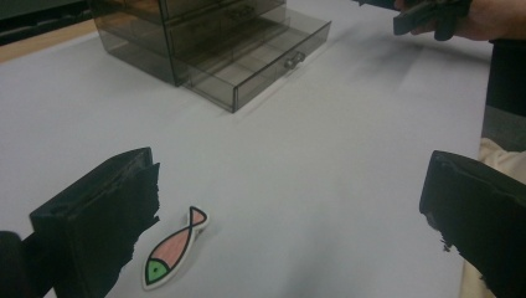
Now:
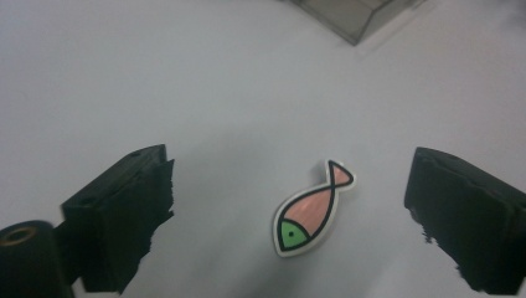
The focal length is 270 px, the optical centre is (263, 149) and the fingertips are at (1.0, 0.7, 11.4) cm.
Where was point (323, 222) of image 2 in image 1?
[180, 256]
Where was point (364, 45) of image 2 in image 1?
[241, 111]
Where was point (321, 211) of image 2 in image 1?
[180, 247]
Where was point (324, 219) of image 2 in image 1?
[182, 252]
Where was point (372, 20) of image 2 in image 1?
[238, 94]
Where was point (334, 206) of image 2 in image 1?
[190, 241]
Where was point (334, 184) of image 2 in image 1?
[192, 224]
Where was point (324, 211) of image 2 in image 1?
[182, 247]
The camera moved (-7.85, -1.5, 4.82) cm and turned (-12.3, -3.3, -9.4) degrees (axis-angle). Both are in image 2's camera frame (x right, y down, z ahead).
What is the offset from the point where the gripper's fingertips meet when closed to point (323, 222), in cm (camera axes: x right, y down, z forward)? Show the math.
Match in image 1: (180, 256)
Lens distortion: small
With the camera's turn undone = (180, 256) rotated by (12.3, 3.3, 9.4) degrees = (190, 180)
Parallax in x = 190 - 323 = -133 px
Pixels from centre = 190 - 263 = -73 px
Depth = (focal length · move right - pixels from centre · move ahead) / parallax = (270 · (-7.85) - (-73) · 4.82) / (-133) = (-2119.5 - (-351.86)) / (-133) = -1767.64 / (-133) = 13.3 cm
Right of the camera = (x - centre x) · depth / focal length = (323 - 263) · 13.3 / 270 = 3.0 cm
Down from the camera = (y - centre y) · depth / focal length = (222 - 149) · 13.3 / 270 = 3.6 cm
From the fingertips = (right, down, depth) - fingertips = (3.0, 3.6, 13.3) - (1.0, 0.7, 11.4) = (2.0, 2.9, 1.9) cm
Between the fingers? no
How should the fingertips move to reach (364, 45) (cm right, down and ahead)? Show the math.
Match in image 1: (241, 111)
Lens distortion: small
With the camera's turn undone = (241, 111) rotated by (12.3, 3.3, 9.4) degrees = (268, 47)
Parallax in x = 268 - 364 = -96 px
Pixels from centre = 268 - 263 = 5 px
Depth = (focal length · move right - pixels from centre · move ahead) / parallax = (270 · (-7.85) - 5 · 4.82) / (-96) = (-2119.5 - 24.1) / (-96) = -2143.6 / (-96) = 22.3 cm
Right of the camera = (x - centre x) · depth / focal length = (364 - 263) · 22.3 / 270 = 8.3 cm
Down from the camera = (y - centre y) · depth / focal length = (45 - 149) · 22.3 / 270 = -8.6 cm
From the fingertips = (right, down, depth) - fingertips = (8.3, -8.6, 22.3) - (1.0, 0.7, 11.4) = (7.3, -9.3, 10.9) cm
Between the fingers? no
